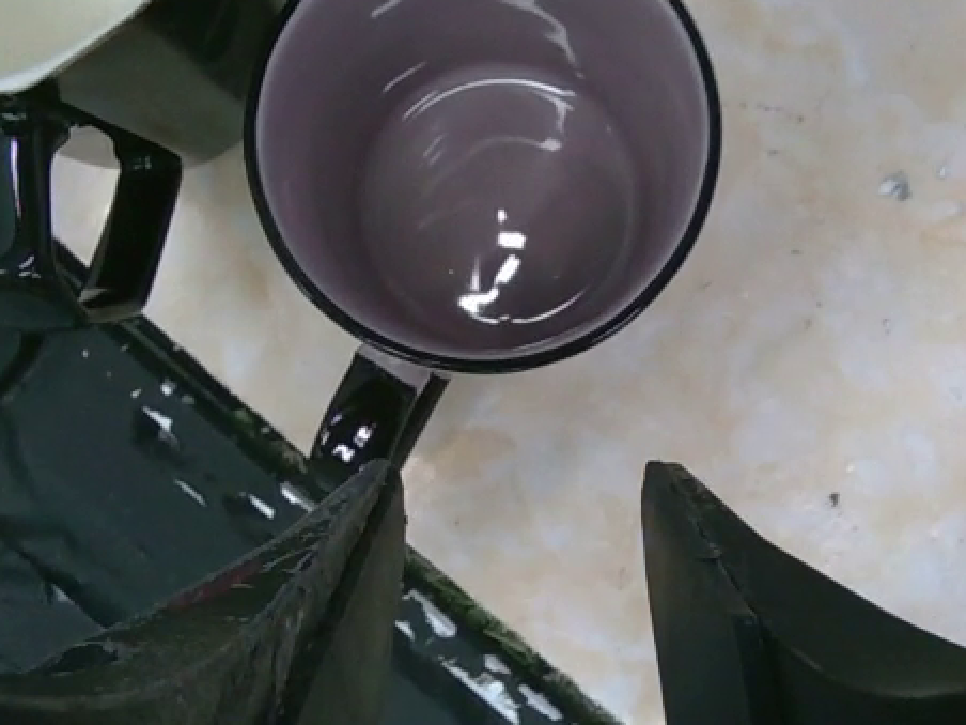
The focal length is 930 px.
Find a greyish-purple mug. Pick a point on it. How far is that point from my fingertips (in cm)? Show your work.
Where the fingertips would meet: pixel (527, 478), depth: about 14.9 cm
Greyish-purple mug: pixel (486, 129), depth: about 25.0 cm
Ahead = object depth - fingertip depth = 25.0 - 14.9 = 10.1 cm
Right of the fingertips: about -1.4 cm
Down from the fingertips: about -8.0 cm
Total distance = sqrt(ahead^2 + right^2 + down^2) = sqrt(10.1^2 + (-1.4)^2 + (-8.0)^2) = 13.0 cm
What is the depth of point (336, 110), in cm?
20.6
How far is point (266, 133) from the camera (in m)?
0.174
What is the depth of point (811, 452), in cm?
25.9
